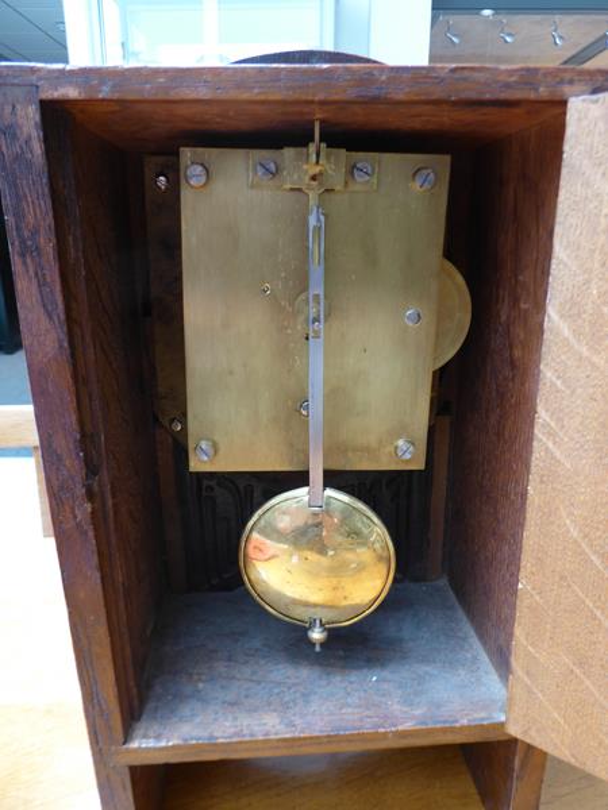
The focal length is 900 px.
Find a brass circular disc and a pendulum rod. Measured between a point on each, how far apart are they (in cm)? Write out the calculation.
Brass circular disc: pixel (316, 558), depth ~ 42.5 cm
Pendulum rod: pixel (316, 351), depth ~ 40.1 cm
Gap across the image ~ 9.6 cm
Depth gap = 42.5 - 40.1 = 2.4 cm
Total distance = sqrt(gap across the image**2 + depth gap**2) = sqrt(9.6**2 + 2.4**2) = 9.9 cm
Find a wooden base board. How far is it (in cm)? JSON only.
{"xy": [307, 689], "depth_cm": 42.2}
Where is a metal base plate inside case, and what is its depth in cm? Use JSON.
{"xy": [272, 319], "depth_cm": 42.2}
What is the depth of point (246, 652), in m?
0.447
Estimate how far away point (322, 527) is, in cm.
42.6
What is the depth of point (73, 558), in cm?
36.7
